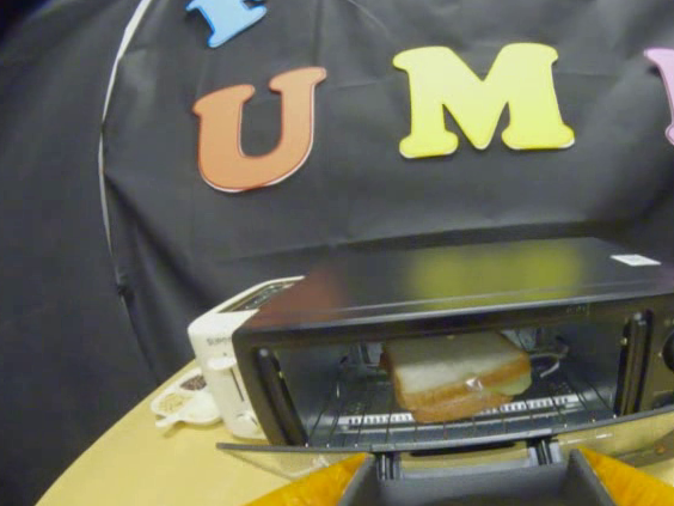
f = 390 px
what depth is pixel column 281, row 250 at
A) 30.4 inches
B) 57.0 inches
A) 30.4 inches
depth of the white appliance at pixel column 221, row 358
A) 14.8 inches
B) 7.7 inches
A) 14.8 inches
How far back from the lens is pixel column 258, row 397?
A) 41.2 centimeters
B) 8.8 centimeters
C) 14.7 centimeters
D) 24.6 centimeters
D) 24.6 centimeters
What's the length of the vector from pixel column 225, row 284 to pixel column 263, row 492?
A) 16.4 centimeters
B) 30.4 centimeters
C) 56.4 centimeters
C) 56.4 centimeters
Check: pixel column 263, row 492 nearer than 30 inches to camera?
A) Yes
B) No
A) Yes
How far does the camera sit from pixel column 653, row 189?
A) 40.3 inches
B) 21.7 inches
B) 21.7 inches
